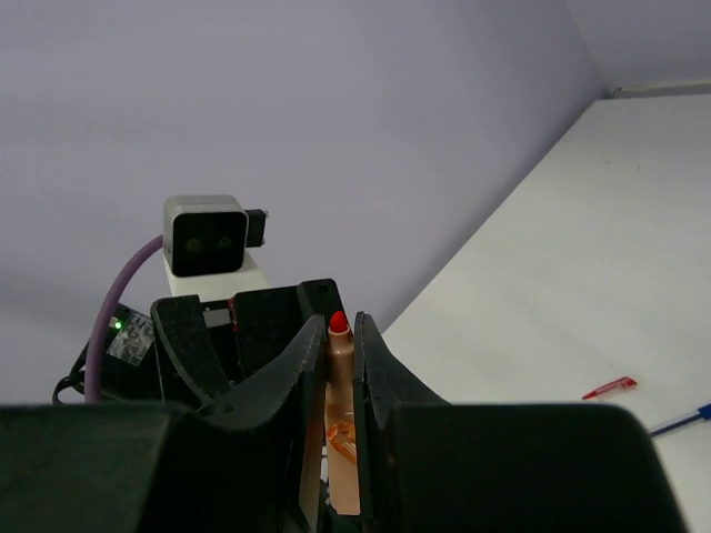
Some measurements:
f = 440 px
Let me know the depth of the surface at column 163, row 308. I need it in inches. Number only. 8.3
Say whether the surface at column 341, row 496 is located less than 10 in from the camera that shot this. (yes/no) Yes
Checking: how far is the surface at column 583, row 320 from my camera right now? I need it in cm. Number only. 48.9
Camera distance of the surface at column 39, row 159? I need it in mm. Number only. 527
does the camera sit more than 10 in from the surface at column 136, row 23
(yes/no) Yes
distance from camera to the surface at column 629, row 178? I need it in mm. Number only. 579
